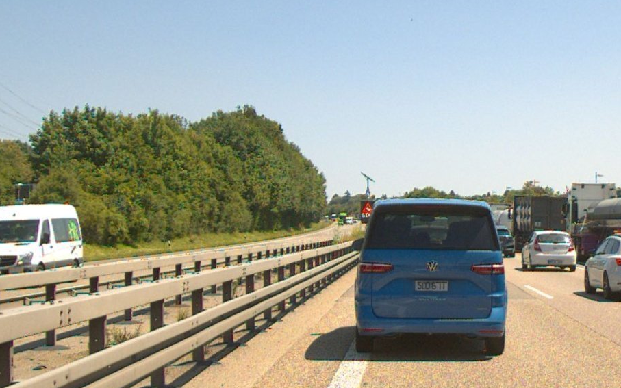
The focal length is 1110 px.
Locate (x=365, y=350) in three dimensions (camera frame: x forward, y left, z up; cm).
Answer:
(1335, -66, -180)

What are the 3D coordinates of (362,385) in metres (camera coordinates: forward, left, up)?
(10.98, -0.52, -1.82)

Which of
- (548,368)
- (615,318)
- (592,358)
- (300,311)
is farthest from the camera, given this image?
(300,311)

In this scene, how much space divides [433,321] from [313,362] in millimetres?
1461

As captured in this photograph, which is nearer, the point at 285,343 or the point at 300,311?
the point at 285,343

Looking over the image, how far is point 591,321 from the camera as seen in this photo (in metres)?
18.3

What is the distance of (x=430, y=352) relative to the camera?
44.9 feet

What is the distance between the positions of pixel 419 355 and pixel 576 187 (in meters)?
46.5

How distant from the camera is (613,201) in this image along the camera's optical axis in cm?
4811

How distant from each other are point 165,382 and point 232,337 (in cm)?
401

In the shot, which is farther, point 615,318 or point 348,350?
point 615,318

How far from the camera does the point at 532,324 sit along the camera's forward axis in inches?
704

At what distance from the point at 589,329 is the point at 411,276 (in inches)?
211

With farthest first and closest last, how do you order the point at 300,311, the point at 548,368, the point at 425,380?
1. the point at 300,311
2. the point at 548,368
3. the point at 425,380

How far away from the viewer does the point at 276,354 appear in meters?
13.6

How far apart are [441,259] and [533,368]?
5.41ft

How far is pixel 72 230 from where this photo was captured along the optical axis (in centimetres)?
3932

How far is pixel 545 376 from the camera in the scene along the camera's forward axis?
11482 mm

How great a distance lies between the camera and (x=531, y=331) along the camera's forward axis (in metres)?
16.7

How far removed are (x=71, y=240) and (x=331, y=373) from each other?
28.3 meters

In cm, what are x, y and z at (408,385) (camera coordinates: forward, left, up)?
(1083, -96, -180)

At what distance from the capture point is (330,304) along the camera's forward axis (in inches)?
887

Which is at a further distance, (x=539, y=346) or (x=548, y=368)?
(x=539, y=346)
